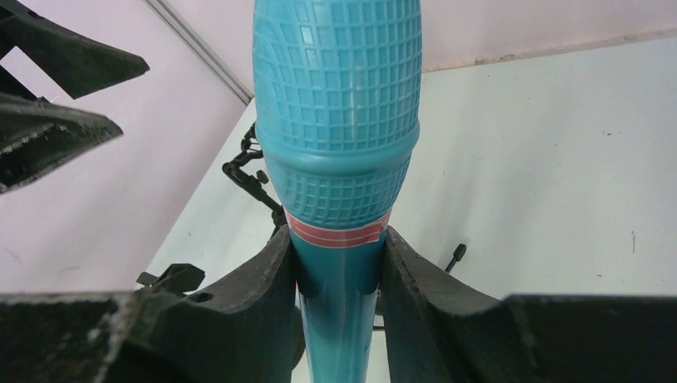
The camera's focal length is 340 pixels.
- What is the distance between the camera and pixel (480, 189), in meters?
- About 0.481 meters.
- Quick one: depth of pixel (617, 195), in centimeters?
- It's 39.0 centimeters away.
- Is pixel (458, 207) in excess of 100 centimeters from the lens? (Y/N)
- N
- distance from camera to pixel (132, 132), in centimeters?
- Around 79.8 centimeters.
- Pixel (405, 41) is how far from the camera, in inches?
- Looks like 2.9 inches.
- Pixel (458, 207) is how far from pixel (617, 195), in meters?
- Best guess: 0.179 meters.
